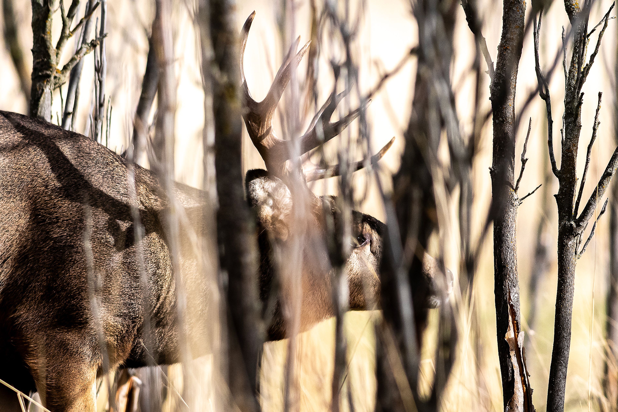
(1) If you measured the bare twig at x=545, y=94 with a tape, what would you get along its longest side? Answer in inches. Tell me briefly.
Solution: The longest visible dimension of the bare twig at x=545, y=94 is 11.0 inches.
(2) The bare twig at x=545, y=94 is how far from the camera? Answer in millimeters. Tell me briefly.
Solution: Along the camera's viewing axis, the bare twig at x=545, y=94 is 1224 millimeters out.
